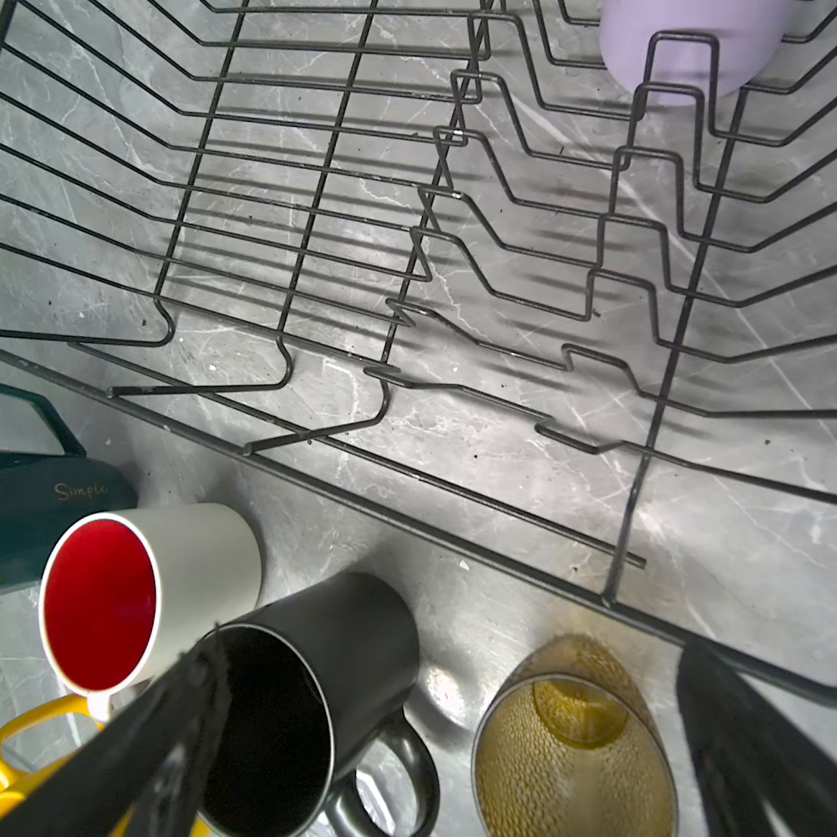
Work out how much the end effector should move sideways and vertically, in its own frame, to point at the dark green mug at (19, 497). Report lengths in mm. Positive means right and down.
(-239, 85)
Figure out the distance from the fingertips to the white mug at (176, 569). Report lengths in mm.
210
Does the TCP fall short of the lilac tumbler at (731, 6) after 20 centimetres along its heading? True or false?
false
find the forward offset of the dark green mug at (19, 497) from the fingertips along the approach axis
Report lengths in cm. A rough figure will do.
16
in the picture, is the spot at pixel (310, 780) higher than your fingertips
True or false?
false
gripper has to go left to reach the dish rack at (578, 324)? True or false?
false
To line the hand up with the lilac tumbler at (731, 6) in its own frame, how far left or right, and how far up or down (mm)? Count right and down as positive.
(114, -129)
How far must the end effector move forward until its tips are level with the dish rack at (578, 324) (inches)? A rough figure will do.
8
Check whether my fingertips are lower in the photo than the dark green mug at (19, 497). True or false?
true
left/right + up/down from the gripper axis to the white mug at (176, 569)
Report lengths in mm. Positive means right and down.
(-137, 102)
